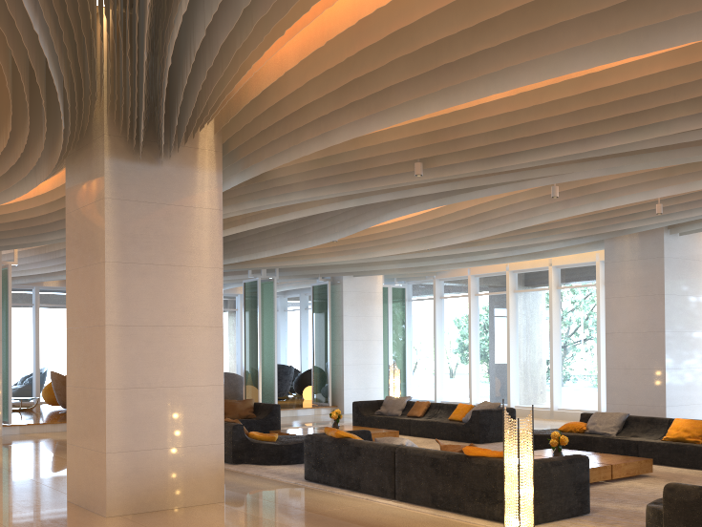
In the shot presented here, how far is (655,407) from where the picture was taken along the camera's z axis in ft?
44.9

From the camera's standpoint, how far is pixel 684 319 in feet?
45.9

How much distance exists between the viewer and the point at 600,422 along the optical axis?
12.2 metres

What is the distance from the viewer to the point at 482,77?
6.47 meters

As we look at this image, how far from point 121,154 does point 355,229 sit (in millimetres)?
5535

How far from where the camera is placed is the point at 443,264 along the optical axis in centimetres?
1965

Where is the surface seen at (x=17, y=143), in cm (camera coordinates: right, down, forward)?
(-350, -124, 945)

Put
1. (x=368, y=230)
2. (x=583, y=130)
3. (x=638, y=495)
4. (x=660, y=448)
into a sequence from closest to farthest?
1. (x=583, y=130)
2. (x=638, y=495)
3. (x=660, y=448)
4. (x=368, y=230)

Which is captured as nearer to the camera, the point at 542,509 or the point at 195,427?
the point at 542,509

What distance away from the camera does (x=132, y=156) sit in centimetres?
882

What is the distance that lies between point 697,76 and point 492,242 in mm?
9162

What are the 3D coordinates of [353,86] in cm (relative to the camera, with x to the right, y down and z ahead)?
(3, -145, 719)

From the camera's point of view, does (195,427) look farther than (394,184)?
No

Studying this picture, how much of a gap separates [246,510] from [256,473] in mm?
2552

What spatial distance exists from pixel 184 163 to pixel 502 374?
13106mm

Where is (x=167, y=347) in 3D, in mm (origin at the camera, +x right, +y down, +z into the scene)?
(-1869, 873, 8824)

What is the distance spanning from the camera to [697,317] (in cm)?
1423

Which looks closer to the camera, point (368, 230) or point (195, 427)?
point (195, 427)

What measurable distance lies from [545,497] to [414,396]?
1593cm

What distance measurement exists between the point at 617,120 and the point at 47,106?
19.6 feet

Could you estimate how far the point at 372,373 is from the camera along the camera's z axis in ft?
72.0

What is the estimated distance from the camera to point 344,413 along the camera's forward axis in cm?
2135

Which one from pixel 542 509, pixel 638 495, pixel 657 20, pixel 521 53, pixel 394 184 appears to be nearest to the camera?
pixel 657 20
